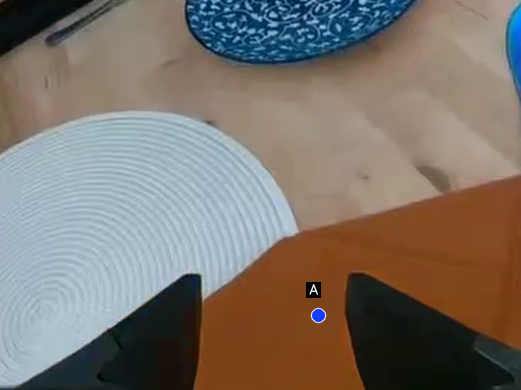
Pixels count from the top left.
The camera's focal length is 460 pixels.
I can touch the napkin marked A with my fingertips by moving 3.8 centimeters right, 8.9 centimeters down and 12.4 centimeters forward.
